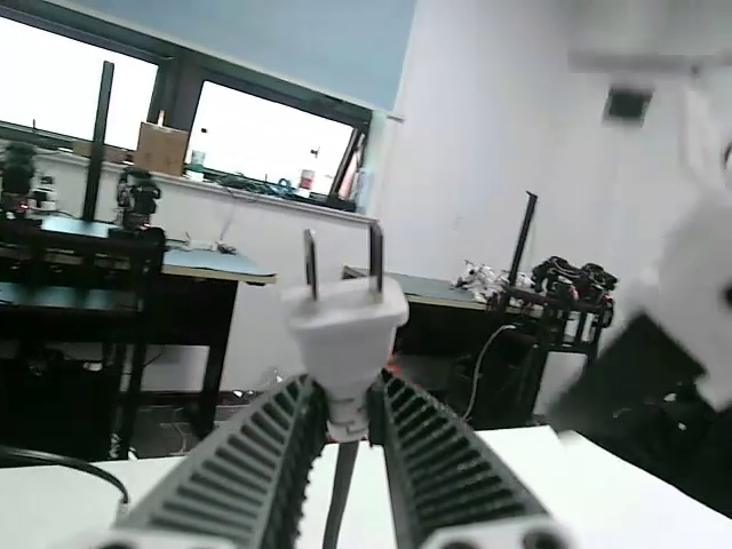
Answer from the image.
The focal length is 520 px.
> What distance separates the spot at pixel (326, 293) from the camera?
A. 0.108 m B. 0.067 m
A. 0.108 m
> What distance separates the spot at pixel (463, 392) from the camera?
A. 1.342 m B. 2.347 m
B. 2.347 m
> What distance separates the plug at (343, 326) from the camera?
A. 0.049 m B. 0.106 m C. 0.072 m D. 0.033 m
B. 0.106 m
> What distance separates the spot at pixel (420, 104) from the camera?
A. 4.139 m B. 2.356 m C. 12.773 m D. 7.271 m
B. 2.356 m
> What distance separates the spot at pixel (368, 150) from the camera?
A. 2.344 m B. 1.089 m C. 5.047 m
A. 2.344 m
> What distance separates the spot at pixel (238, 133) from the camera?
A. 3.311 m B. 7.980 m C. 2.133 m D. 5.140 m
C. 2.133 m
